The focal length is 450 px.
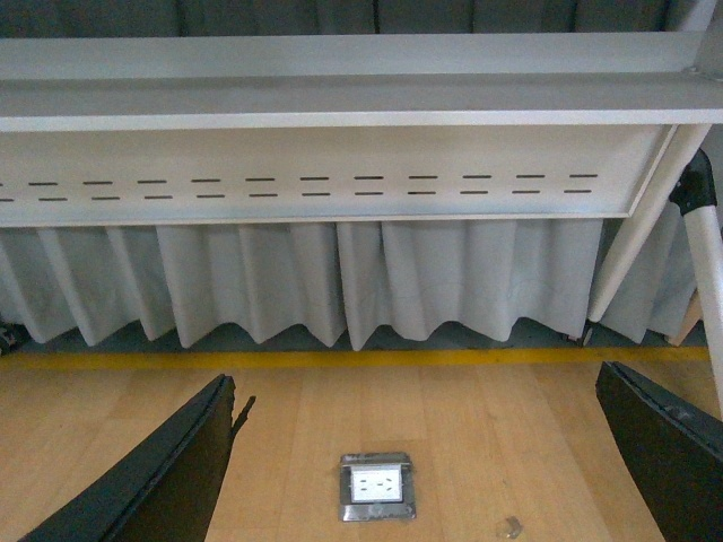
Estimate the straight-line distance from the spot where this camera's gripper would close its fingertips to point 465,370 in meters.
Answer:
0.866

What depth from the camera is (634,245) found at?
806mm

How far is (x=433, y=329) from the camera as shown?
37.42 inches

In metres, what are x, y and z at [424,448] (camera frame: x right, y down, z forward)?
(0.107, 0.299, 0.778)

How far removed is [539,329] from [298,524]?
0.665 m

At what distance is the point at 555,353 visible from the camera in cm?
95.9

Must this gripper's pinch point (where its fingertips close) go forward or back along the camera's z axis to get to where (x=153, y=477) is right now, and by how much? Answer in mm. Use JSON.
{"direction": "back", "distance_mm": 32}

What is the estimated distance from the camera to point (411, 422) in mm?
823

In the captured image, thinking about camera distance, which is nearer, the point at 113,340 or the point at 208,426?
the point at 208,426

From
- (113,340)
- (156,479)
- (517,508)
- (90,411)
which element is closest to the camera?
(156,479)

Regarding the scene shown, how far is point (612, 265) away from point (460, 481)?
0.494 metres

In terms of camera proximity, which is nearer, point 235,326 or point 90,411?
point 90,411

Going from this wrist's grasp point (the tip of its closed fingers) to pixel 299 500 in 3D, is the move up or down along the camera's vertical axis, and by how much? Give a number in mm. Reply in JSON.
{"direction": "down", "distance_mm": 328}

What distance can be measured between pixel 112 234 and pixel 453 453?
2.426ft

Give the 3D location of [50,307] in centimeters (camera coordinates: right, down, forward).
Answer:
(-66.4, 6.7, 94.7)

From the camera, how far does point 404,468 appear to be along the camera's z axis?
0.728m

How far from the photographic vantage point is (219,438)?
0.091 metres

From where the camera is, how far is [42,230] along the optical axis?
81.9cm

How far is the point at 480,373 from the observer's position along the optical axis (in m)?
0.918

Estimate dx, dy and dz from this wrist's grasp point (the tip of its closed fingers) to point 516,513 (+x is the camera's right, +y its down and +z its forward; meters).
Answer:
(0.225, 0.335, 0.572)

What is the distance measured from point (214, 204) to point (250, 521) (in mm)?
512

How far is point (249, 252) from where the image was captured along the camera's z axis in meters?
0.856

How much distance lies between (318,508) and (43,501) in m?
0.429

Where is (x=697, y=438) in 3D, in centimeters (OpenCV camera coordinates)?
(5.5, 2.7, 7.3)

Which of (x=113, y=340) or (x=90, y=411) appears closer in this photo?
(x=90, y=411)

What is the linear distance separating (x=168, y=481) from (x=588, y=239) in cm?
89.5

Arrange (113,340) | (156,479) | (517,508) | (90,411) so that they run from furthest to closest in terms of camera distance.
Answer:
(113,340)
(90,411)
(517,508)
(156,479)
